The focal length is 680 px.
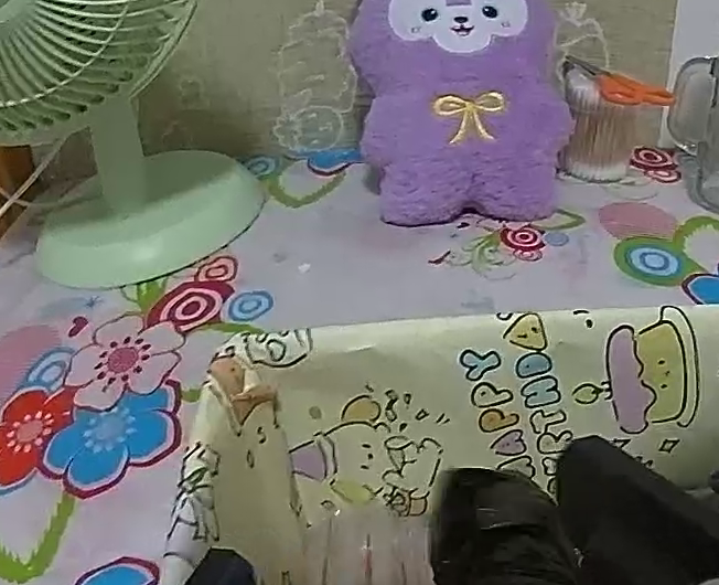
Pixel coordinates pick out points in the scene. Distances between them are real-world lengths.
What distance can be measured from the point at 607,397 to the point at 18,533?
0.251 m

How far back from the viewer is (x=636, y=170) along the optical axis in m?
0.496

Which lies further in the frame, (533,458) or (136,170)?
(136,170)

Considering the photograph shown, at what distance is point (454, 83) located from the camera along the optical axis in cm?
40.9

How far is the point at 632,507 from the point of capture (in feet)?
0.268

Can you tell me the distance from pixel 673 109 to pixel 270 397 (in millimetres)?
404

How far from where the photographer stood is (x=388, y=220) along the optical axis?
1.457 feet

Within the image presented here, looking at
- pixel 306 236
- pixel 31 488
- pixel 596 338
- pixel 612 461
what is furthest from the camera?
pixel 306 236

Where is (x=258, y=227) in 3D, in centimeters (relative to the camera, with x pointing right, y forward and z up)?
(-6.9, 46.1, 4.4)

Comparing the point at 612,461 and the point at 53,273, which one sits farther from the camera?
the point at 53,273

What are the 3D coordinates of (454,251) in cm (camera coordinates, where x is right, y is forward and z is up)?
(5.8, 41.2, 2.5)

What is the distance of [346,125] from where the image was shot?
553 millimetres

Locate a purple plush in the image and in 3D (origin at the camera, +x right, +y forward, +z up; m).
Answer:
[460,92], at (0.059, 0.409, 0.126)

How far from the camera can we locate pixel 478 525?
6.12 inches

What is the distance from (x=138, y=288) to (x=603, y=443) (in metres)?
0.366

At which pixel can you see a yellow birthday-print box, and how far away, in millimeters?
(366, 379), 195 millimeters

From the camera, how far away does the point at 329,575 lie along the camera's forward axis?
0.634ft

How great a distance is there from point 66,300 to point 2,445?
124 millimetres

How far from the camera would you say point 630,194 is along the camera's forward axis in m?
0.462
